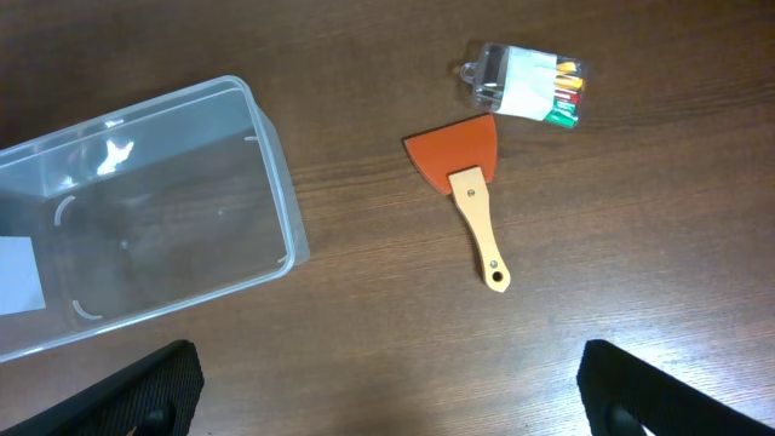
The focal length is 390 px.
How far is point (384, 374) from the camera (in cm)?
41.1
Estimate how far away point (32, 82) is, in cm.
47.4
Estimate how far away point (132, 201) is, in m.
0.450
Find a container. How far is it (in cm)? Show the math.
Pixel: (526, 80)
Endpoints: (460, 70), (581, 95)
Apparent size = sqrt((581 - 460)**2 + (95 - 70)**2) = 124 px
Real size ~ 12.6 cm
Distance from the camera = focal length * real size / apparent size = 390 * 12.6 / 124 = 39.6 cm
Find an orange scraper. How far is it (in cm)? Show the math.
Pixel: (453, 151)
Endpoints: (447, 126), (497, 291)
Apparent size = sqrt((497 - 447)**2 + (291 - 126)**2) = 172 px
Real size ~ 18.0 cm
Distance from the camera = focal length * real size / apparent size = 390 * 18.0 / 172 = 40.8 cm
